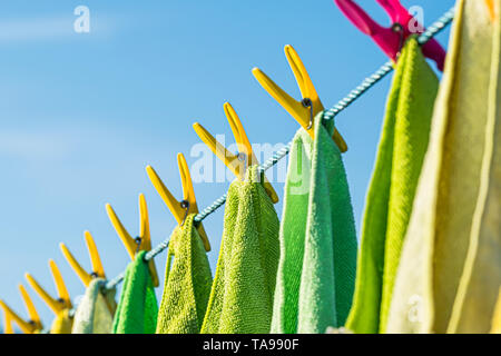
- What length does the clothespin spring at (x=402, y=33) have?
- approximately 2.2 cm
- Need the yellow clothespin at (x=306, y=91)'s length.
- approximately 8.9 cm
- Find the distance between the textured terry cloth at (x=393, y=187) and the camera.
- approximately 67.2 cm
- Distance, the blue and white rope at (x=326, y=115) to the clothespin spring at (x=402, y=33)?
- approximately 9.7 cm
